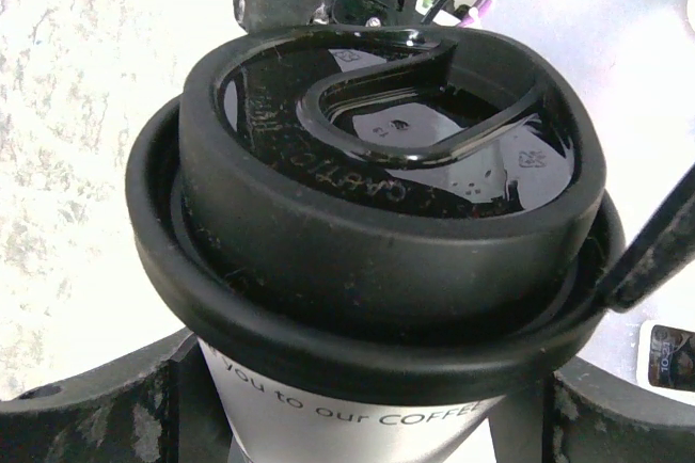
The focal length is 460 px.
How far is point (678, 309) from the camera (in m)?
0.55
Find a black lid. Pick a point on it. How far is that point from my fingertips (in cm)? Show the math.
Where the fingertips would meet: at (366, 309), depth ≈ 14.9 cm
Black lid: at (394, 172), depth ≈ 6.7 cm
Forward = object depth − fingertip depth = 6.7 − 14.9 = -8.2 cm
Right of the fingertips ≈ 0.7 cm
Down from the fingertips ≈ -3.0 cm
Total distance = √(forward² + right² + down²) = √((-8.2)² + 0.7² + (-3.0)²) = 8.8 cm
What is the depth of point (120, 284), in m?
0.31
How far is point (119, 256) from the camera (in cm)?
30.9
